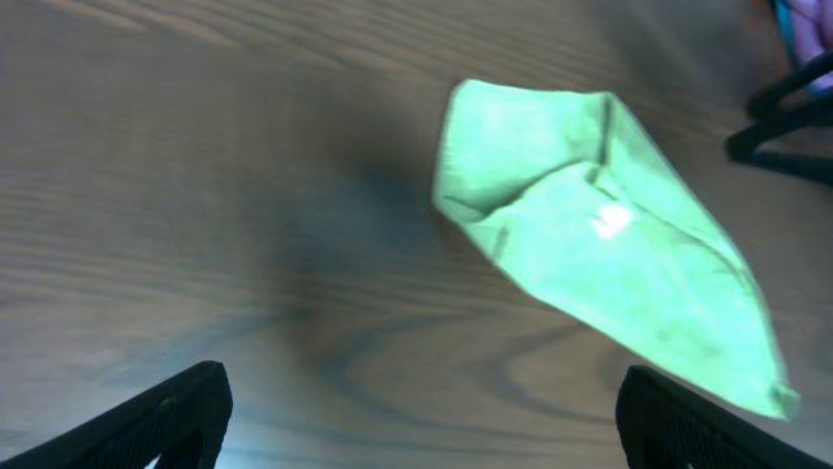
Along whichever side is longest, how long is the green cloth in centimeters? Answer in JSON.
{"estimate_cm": 39.6}
